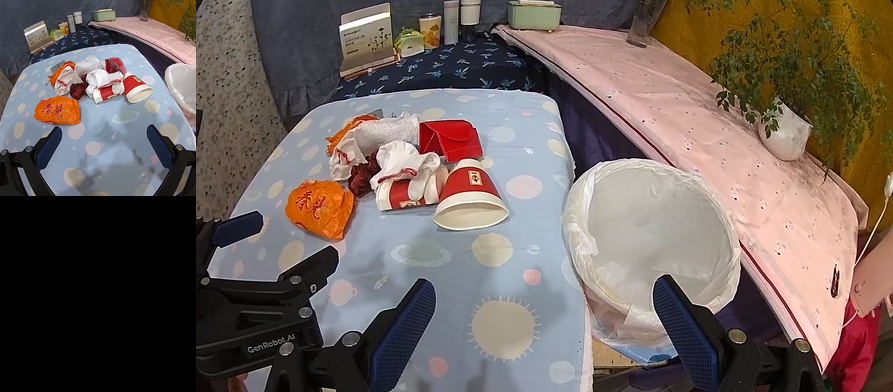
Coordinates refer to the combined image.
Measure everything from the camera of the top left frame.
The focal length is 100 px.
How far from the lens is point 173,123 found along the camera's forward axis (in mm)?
226

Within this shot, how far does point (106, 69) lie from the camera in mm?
299

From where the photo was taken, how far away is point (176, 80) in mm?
389

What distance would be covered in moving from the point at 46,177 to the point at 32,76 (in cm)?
44.7

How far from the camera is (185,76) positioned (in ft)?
1.156

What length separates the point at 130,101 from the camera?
0.889 feet

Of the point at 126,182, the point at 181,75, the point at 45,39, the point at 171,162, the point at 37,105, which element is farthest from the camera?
the point at 45,39

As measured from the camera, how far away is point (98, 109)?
0.285 metres

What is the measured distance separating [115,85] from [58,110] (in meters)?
0.165

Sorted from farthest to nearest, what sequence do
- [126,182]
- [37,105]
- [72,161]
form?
[37,105]
[72,161]
[126,182]

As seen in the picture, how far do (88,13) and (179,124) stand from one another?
45.09 inches

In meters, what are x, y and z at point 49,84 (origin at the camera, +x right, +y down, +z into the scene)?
(-0.187, -0.052, 0.374)

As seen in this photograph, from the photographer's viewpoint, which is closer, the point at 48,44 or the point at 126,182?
the point at 126,182

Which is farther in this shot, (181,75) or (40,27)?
(40,27)

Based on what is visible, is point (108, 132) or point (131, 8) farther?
point (131, 8)

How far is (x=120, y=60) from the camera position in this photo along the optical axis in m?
0.311

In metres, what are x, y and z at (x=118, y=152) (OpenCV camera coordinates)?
(0.044, 0.122, 0.209)

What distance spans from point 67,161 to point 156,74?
0.401 m

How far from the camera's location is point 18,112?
313 millimetres

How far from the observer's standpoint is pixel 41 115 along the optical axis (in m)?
0.267

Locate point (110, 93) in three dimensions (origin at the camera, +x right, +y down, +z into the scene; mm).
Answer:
(33, -12, 276)

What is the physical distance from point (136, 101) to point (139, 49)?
0.619 meters

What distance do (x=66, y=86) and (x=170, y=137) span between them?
335 mm
